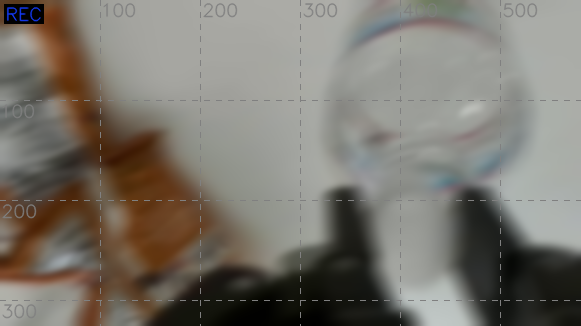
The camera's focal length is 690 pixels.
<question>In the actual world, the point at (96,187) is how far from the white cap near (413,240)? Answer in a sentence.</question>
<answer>The real-world distance between the point at (96,187) and the white cap near (413,240) is approximately 261 millimetres.</answer>
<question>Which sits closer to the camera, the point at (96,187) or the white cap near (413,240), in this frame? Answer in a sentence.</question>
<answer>Of the point at (96,187) and the white cap near (413,240), the lower depth value goes to the white cap near (413,240).</answer>
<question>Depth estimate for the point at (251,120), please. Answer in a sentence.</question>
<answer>The depth of the point at (251,120) is 391 millimetres.</answer>
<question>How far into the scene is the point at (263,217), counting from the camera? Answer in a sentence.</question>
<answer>From the lens, the point at (263,217) is about 423 millimetres away.</answer>
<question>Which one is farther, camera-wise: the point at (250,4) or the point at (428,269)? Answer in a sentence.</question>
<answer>Between the point at (250,4) and the point at (428,269), the greater distance from the camera belongs to the point at (250,4).</answer>
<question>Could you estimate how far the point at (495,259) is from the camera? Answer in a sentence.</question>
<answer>The camera is separated from the point at (495,259) by 140 millimetres.</answer>
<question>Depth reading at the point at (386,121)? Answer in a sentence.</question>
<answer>The estimated depth of the point at (386,121) from the camera is 206 millimetres.</answer>
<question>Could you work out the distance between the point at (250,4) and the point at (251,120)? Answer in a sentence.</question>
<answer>Going straight from the point at (250,4) to the point at (251,120) covers 67 millimetres.</answer>
